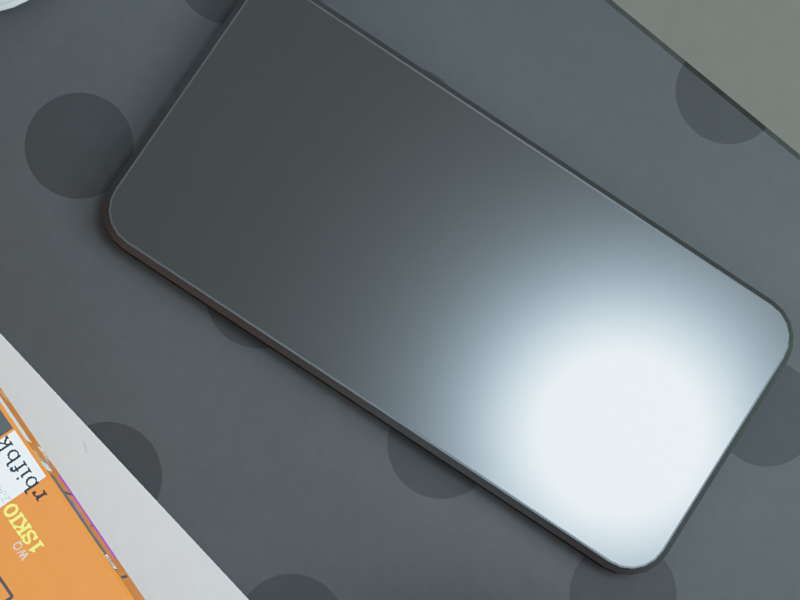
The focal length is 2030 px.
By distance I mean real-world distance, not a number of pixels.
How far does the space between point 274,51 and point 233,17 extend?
0.51 inches

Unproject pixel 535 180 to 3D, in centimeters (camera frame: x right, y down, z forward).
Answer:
(3.3, -2.9, 49.6)

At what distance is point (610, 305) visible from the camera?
49.3cm

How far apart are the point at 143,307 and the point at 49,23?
74mm

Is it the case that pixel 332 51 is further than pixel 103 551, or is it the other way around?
pixel 332 51

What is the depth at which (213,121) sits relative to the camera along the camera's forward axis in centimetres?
49.1

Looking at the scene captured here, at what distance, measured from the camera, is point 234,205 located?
0.49m

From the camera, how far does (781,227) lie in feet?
1.67

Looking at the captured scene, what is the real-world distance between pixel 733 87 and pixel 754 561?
0.89 meters

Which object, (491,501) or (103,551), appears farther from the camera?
(491,501)

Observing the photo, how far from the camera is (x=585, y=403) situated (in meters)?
0.49

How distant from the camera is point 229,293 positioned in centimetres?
48.6

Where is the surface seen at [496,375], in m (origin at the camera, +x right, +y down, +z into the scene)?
(0.023, 0.018, 0.489)

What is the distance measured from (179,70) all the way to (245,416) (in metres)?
0.09

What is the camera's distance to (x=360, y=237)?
490 mm

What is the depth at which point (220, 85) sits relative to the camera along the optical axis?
0.49m

